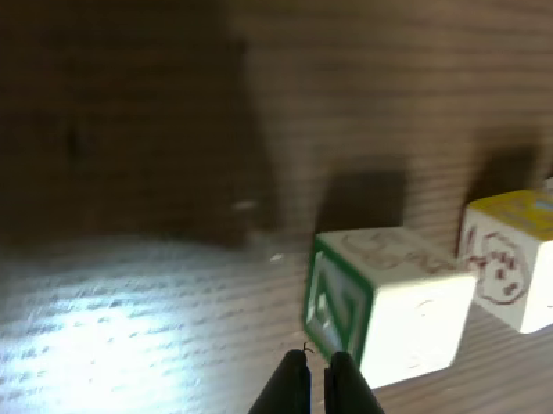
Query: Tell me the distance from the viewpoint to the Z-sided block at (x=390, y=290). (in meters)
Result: Approx. 0.097 meters
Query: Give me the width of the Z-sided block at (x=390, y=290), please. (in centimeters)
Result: Approx. 4.1 centimeters
